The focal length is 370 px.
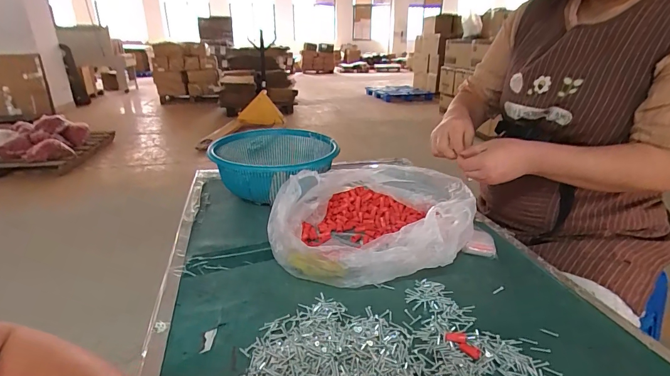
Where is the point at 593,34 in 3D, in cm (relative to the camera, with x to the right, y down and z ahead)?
(47.7, -28.5, 68.1)

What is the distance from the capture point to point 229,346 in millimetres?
446

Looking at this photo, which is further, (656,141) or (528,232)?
(528,232)

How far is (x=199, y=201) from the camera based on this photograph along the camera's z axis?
2.791 feet

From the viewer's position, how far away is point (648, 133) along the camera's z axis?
0.62 meters

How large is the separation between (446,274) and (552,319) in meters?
0.15

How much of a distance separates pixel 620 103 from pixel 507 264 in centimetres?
35.5

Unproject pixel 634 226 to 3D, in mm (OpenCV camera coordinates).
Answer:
(578, 74, 711)

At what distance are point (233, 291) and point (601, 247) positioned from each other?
2.161 ft

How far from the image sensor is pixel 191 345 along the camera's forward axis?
445 mm

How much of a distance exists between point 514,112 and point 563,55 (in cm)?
13.4

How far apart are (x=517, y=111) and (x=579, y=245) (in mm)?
295

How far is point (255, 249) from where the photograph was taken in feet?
2.13

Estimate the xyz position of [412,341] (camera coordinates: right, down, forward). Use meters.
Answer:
(0.095, 0.188, 0.450)

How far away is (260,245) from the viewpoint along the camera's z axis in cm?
65.6

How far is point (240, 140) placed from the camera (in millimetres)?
1071

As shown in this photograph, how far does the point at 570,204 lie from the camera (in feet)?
2.39

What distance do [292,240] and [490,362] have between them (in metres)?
0.30

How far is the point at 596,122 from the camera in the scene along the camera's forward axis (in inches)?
26.66

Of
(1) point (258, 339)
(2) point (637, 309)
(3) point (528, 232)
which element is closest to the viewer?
(1) point (258, 339)

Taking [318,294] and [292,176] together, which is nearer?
[318,294]

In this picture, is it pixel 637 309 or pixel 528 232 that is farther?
pixel 528 232

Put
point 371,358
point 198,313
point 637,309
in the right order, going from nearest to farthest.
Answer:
point 371,358, point 198,313, point 637,309
